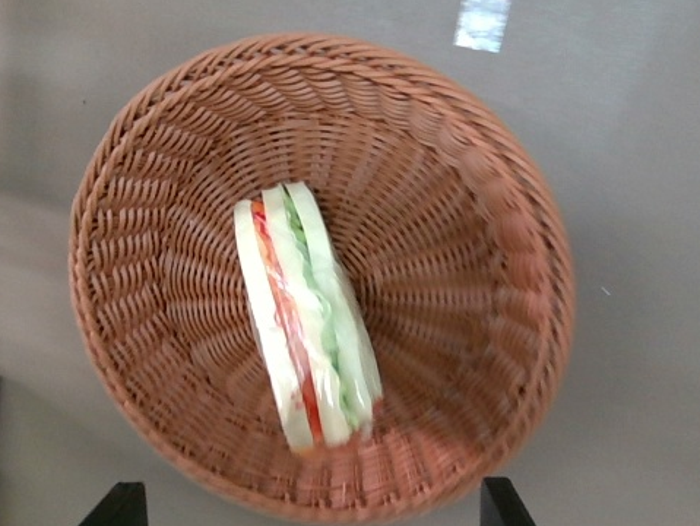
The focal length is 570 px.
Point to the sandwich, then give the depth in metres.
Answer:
(304, 323), 0.288 metres

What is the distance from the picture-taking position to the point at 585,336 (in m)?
0.359

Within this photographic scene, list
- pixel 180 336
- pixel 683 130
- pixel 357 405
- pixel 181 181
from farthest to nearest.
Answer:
pixel 180 336 > pixel 181 181 > pixel 683 130 > pixel 357 405

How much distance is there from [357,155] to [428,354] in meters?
0.133

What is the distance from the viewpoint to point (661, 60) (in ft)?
1.025

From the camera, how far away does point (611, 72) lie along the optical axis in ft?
1.043

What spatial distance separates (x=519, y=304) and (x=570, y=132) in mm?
104

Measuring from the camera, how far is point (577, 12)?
31.3 centimetres

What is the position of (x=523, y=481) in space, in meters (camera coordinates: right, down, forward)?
(0.123, 0.154, 0.394)

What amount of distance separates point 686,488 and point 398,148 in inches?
11.80

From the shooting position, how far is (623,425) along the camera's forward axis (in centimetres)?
37.1

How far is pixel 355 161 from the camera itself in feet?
1.119

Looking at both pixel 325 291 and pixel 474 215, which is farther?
pixel 474 215

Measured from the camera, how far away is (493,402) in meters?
0.336

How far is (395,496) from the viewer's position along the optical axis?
0.354 metres

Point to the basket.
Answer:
(465,140)

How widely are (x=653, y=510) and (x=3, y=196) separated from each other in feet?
1.658

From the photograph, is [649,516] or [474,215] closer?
[474,215]

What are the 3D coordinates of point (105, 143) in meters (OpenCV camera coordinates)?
(-0.136, -0.066, 0.317)
